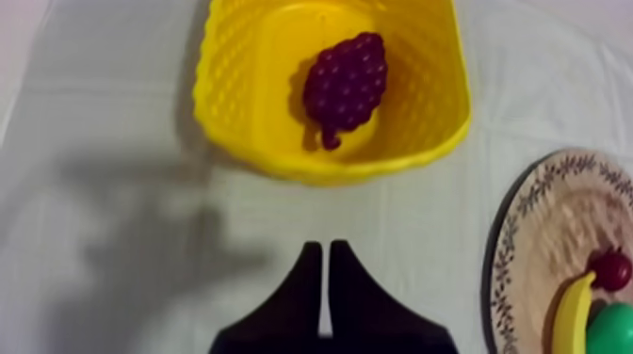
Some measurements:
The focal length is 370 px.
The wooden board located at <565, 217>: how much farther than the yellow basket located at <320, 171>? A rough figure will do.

13 cm

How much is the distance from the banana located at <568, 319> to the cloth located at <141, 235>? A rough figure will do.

44 cm

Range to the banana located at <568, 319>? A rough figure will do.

30 cm

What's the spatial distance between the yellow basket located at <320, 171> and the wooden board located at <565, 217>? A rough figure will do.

32 cm

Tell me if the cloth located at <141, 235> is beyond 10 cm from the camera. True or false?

true

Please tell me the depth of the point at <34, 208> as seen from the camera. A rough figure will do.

30 cm

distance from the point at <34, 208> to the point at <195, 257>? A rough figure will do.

19 cm

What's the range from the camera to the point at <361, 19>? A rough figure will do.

37 cm

